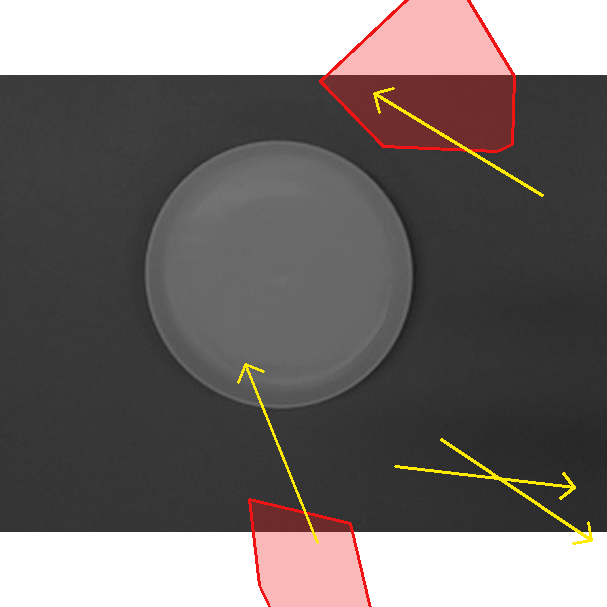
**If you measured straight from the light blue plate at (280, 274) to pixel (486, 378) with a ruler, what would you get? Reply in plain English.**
The real-world distance between the light blue plate at (280, 274) and pixel (486, 378) is approximately 6.6 inches.

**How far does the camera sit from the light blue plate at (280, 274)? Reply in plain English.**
From where the picture was taken, the light blue plate at (280, 274) is about 22.7 inches away.

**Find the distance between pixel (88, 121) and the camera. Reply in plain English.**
From where the picture was taken, pixel (88, 121) is about 23.0 inches away.

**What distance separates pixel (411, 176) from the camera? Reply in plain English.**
Along the camera's viewing axis, pixel (411, 176) is 22.5 inches out.

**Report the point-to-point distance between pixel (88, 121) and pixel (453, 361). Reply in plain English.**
The vector from pixel (88, 121) to pixel (453, 361) has a length of 12.2 inches.

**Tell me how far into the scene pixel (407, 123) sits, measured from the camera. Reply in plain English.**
From where the picture was taken, pixel (407, 123) is about 22.4 inches away.

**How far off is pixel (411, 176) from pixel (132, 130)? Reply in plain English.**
The segment joining pixel (132, 130) and pixel (411, 176) has a length of 7.8 inches.

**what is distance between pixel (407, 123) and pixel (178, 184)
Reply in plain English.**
A straight line from pixel (407, 123) to pixel (178, 184) would be 6.6 inches long.

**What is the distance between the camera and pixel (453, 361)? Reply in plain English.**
From the lens, pixel (453, 361) is about 22.9 inches away.

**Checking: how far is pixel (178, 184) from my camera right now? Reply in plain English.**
In this image, the depth of pixel (178, 184) is roughly 23.0 inches.

